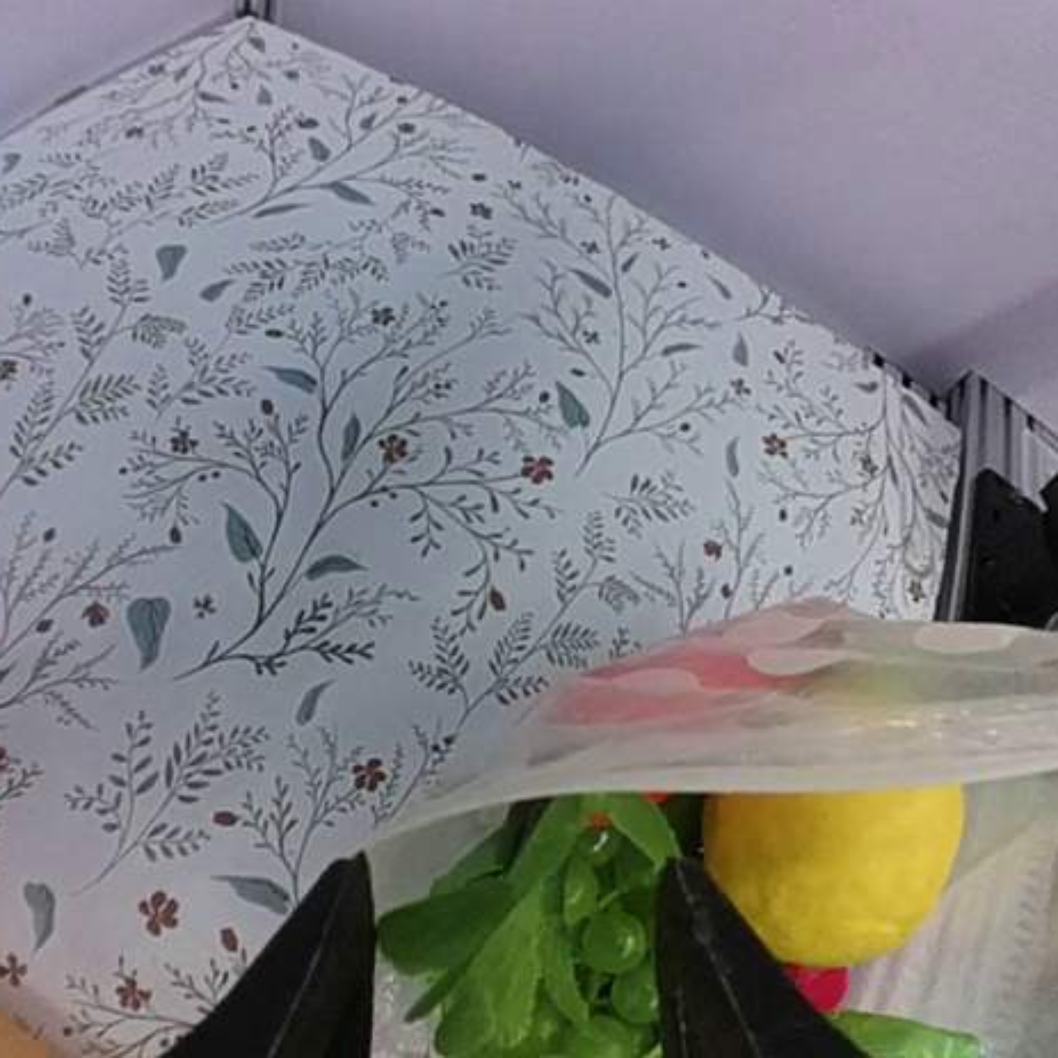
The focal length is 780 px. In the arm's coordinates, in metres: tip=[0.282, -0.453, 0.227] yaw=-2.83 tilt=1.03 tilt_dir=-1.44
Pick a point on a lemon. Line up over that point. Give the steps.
Lemon: at (832, 876)
Going straight down, the gripper lands at: (357, 917)
Offset right in the picture ≈ 0.091 m
Offset up in the picture ≈ 0.003 m
Picture right, in the arm's axes = (cos(yaw), sin(yaw)) = (cos(-2.83), sin(-2.83)) = (-0.952, -0.307)
Picture up, in the arm's axes = (-sin(yaw), cos(yaw)) = (0.307, -0.952)
Move = offset right × picture right + offset up × picture up = 0.091 × (-0.952, -0.307) + 0.003 × (0.307, -0.952) = (-0.086, -0.031) m
Target = tip + move = (0.282, -0.453) + (-0.086, -0.031) = (0.196, -0.484) m
Distance to move = √((-0.086)² + (-0.031)²) = 0.091 m
Lined up already (within 0.02 m)? 0.091 ≥ 0.02, so no
